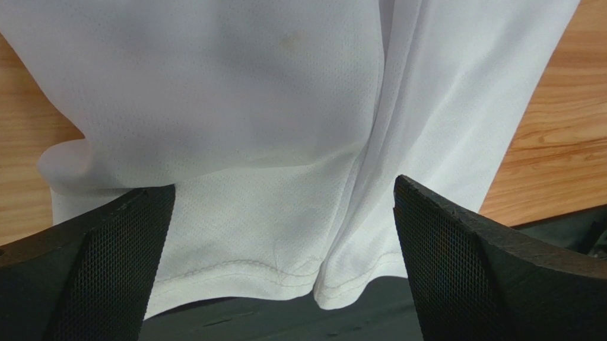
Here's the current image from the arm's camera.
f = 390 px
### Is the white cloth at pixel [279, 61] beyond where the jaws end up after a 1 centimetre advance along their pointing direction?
Yep.

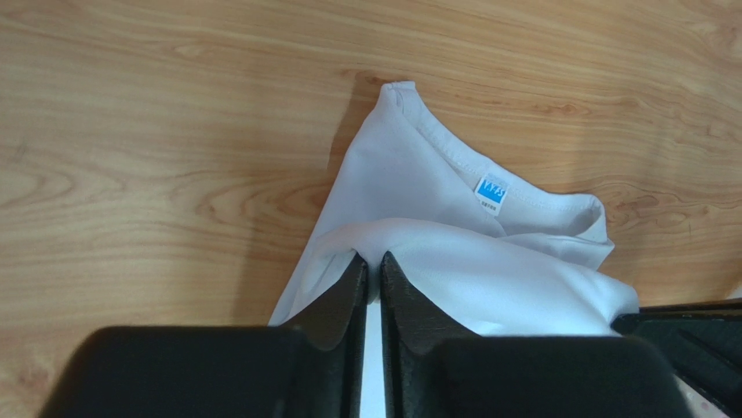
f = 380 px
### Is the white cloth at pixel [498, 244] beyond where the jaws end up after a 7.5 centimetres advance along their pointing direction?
Nope.

